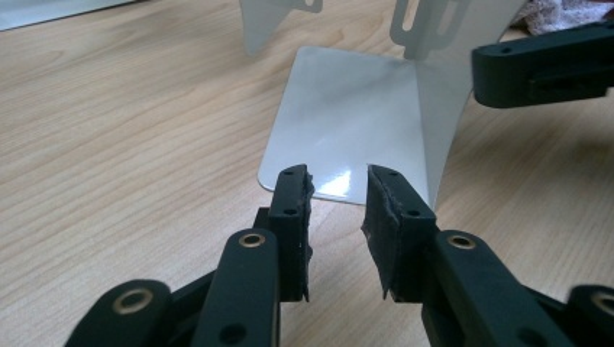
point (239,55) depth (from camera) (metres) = 0.225
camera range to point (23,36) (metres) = 0.226
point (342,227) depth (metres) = 0.141
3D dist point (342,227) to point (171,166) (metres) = 0.090
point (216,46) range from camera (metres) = 0.232
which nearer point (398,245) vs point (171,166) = point (398,245)
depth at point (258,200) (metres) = 0.147
